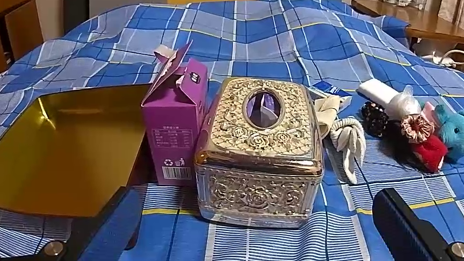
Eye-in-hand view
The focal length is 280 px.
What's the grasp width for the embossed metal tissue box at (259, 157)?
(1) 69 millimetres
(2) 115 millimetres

2

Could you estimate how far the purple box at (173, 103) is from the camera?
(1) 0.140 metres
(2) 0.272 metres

2

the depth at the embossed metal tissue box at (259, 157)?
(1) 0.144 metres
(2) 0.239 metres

2

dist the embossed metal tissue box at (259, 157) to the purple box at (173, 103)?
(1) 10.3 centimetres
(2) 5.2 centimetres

1

